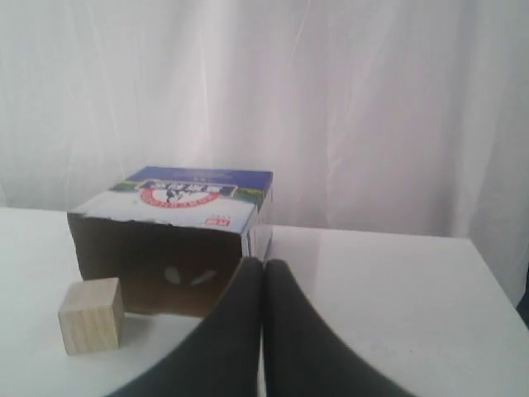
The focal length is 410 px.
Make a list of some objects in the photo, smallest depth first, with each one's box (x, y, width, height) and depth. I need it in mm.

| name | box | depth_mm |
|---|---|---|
| wooden block | [59, 278, 65, 77] | 479 |
| open cardboard box | [68, 167, 205, 150] | 530 |
| white curtain | [0, 0, 529, 304] | 768 |

